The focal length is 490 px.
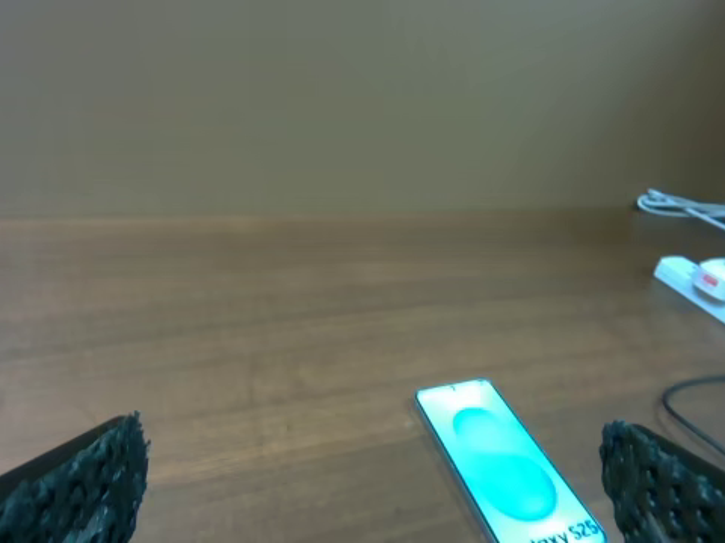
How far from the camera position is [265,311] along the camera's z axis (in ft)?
1.518

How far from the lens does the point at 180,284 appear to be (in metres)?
0.484

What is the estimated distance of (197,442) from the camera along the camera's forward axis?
0.327m

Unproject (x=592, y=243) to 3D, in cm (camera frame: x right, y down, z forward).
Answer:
(33.3, -4.0, 69.2)

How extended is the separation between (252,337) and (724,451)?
1.289 feet

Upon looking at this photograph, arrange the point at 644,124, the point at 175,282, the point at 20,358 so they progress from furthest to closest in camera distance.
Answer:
the point at 644,124
the point at 175,282
the point at 20,358

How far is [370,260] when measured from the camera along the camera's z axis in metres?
0.572

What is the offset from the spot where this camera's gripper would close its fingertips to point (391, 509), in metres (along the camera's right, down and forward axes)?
(0.015, 0.113, 0.205)

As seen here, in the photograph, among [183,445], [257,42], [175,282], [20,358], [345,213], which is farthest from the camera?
[345,213]

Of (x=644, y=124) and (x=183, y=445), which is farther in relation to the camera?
(x=644, y=124)

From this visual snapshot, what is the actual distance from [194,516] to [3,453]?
0.128 meters

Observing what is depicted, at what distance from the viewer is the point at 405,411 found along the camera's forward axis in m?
0.373

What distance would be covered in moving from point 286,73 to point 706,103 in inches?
27.49

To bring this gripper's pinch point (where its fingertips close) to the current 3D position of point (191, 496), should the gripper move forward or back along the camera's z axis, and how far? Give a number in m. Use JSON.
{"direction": "forward", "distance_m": 0.197}

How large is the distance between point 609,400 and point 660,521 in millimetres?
372

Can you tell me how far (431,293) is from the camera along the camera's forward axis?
0.524 m

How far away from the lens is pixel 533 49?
0.640m

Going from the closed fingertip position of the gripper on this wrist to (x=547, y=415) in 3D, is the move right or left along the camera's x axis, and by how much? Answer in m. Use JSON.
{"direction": "right", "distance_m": 0.145}

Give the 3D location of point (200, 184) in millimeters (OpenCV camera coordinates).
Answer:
(-195, -105, 600)

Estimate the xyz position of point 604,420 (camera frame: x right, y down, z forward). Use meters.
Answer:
(0.197, 0.121, 0.387)

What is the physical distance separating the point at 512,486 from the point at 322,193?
1.465 ft

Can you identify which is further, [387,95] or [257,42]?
[387,95]

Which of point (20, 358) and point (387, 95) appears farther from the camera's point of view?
point (387, 95)

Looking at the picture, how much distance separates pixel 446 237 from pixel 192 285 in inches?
12.94

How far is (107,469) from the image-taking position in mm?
84

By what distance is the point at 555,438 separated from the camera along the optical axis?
36.5cm

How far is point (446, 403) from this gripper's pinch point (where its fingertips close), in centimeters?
29.1
